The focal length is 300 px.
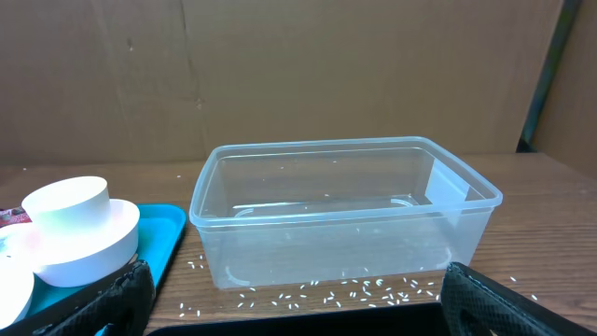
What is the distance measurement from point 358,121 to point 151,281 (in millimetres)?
563

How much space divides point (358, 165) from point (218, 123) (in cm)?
30.2

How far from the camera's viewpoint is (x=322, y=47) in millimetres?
548

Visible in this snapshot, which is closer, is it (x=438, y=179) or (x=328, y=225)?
(x=328, y=225)

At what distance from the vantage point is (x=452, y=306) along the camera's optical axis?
0.291 feet

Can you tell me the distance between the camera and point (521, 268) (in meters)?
0.349

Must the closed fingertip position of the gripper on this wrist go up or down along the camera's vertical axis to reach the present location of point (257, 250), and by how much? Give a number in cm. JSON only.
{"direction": "down", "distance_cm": 4.9}

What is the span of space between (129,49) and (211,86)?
0.504 feet

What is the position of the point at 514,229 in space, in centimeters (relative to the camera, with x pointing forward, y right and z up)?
(41.5, 30.2, -8.6)

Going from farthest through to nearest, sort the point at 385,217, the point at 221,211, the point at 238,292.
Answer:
the point at 221,211, the point at 238,292, the point at 385,217

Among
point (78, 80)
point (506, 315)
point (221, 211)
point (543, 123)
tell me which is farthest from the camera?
point (543, 123)

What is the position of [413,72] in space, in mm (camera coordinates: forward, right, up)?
(575, 225, 180)

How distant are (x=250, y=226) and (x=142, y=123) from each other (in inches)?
17.19

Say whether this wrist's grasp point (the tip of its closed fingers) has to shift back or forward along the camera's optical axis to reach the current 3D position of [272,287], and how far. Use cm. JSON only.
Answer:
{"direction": "forward", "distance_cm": 23.2}

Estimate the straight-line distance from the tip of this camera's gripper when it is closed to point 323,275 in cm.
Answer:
25.3

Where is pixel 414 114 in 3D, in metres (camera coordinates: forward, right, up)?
(0.614, 0.241, 0.107)

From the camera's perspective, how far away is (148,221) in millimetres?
435

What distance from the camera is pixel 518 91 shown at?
60.1 cm

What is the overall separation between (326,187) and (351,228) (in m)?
0.180

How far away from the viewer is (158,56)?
0.544 metres

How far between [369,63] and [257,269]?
0.428 metres

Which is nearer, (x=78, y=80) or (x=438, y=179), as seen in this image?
(x=438, y=179)

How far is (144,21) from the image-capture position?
1.698 ft

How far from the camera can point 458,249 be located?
1.094 feet

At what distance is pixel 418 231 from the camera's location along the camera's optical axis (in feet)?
1.017

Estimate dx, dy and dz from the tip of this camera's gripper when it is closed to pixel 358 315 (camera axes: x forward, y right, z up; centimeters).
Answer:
(16.5, 5.4, -9.3)

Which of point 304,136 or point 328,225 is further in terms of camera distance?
point 304,136
